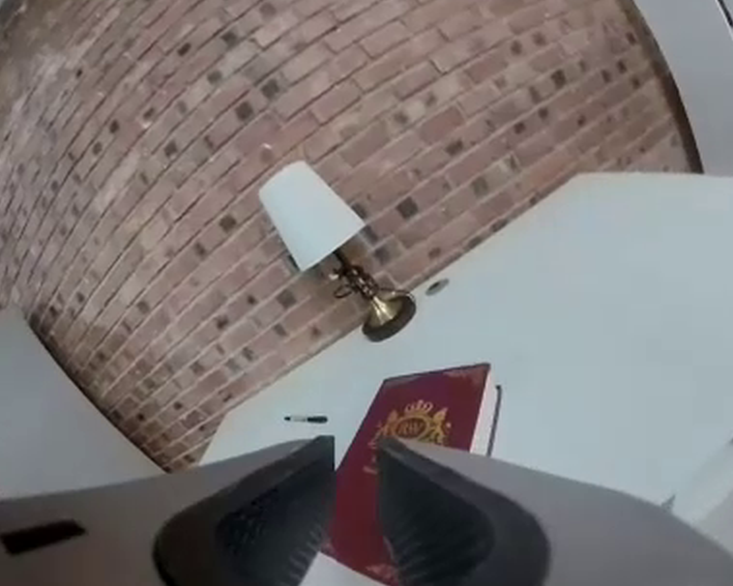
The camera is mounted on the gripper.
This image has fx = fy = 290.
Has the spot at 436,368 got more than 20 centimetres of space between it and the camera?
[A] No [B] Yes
B
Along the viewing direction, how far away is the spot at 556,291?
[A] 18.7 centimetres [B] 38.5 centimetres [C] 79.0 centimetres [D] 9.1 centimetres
B
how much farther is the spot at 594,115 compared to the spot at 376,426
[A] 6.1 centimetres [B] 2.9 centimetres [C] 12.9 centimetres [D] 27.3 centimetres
D
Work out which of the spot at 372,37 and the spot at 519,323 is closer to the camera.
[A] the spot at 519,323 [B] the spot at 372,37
A
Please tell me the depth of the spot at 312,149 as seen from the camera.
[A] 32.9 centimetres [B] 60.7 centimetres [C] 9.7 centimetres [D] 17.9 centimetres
B
